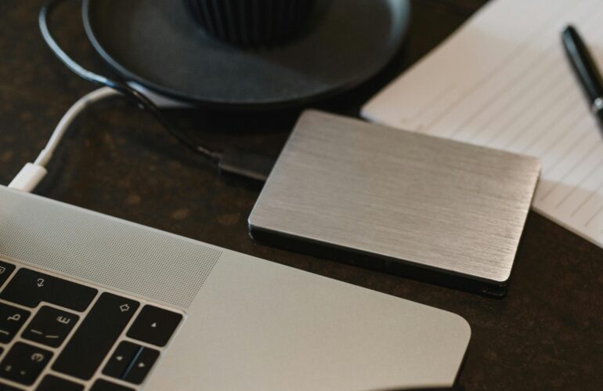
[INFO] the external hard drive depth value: 16.3 inches.
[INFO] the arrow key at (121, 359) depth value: 14.5 inches.
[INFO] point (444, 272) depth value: 15.6 inches.
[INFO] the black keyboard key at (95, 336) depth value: 14.7 inches.
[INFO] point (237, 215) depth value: 17.1 inches.
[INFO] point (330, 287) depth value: 15.4 inches.
